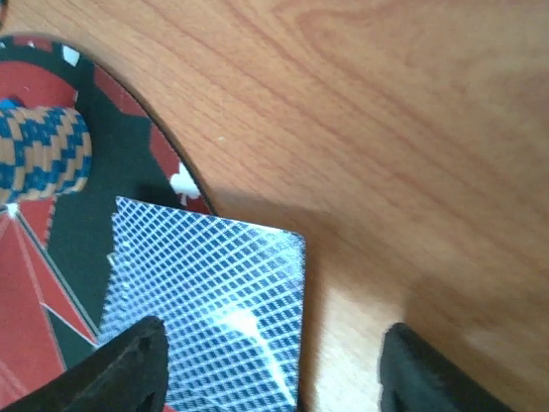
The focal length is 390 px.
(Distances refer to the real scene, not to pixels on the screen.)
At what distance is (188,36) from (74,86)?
0.245 feet

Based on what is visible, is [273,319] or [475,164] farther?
[273,319]

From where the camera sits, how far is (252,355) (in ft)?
0.382

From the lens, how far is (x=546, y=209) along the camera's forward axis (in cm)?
7.6

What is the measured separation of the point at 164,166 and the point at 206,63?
0.129ft

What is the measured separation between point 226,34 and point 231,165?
4.1 centimetres

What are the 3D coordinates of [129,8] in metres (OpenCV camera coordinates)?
(-0.057, -0.078, 0.150)

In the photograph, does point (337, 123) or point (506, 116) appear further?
point (337, 123)

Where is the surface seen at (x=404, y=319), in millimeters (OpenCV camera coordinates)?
(32, 28, 95)

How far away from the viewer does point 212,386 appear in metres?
0.125

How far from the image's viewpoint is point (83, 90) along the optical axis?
0.169m

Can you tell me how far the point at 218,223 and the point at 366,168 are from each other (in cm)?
4.8

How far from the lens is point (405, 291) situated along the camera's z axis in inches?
3.70

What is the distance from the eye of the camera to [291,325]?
10.8cm

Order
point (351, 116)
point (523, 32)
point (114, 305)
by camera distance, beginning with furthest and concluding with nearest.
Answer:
point (114, 305)
point (351, 116)
point (523, 32)

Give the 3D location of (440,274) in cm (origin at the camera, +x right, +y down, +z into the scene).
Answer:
(3.8, 1.6, 8.9)

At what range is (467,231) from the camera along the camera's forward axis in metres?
0.085

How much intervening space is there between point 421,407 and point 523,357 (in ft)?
0.082

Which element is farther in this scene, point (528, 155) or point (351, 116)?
point (351, 116)

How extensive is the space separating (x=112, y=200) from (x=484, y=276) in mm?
139

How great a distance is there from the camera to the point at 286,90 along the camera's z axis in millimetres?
110

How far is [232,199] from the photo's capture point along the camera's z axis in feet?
0.410

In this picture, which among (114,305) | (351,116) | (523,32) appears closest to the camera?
(523,32)
